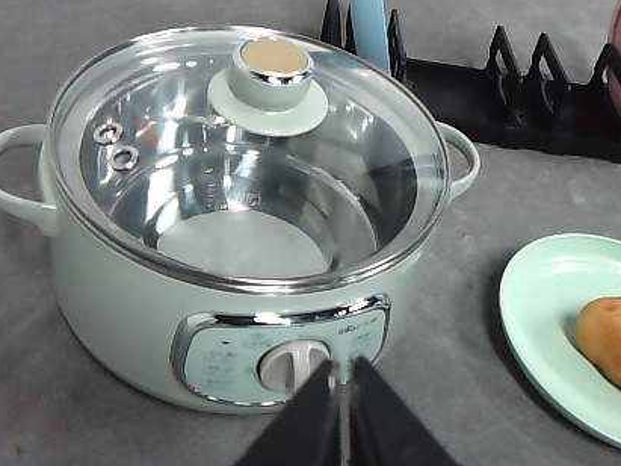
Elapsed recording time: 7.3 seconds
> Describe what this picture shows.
An electric cooking pot with a glass lid sits on a grey surface, with a plate holding a yellowish-brown food item to its right and a rack behind it.
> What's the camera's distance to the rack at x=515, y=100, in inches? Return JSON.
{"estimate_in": 26.5}
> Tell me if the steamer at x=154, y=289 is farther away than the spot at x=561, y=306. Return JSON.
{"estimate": false}
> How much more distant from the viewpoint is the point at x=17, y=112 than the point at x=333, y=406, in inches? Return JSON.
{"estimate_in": 20.8}
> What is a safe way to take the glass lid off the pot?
Lift it by the top knob.
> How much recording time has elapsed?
The elapsed recording time is 7.3 seconds.
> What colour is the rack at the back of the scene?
The rack is black.
